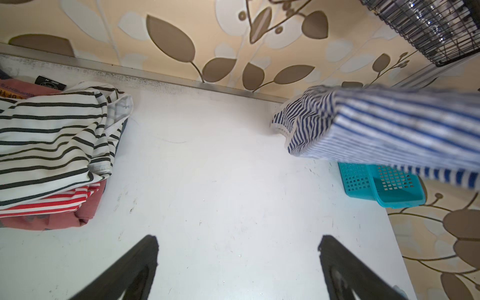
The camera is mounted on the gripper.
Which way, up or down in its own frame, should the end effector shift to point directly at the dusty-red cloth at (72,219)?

It's down in the gripper's frame.

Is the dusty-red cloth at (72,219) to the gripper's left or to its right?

Left, that's it.

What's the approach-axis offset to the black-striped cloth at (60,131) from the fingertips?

17.4 cm or so.

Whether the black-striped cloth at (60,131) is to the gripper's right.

nope

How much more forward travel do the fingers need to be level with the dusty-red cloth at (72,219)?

11.3 cm.

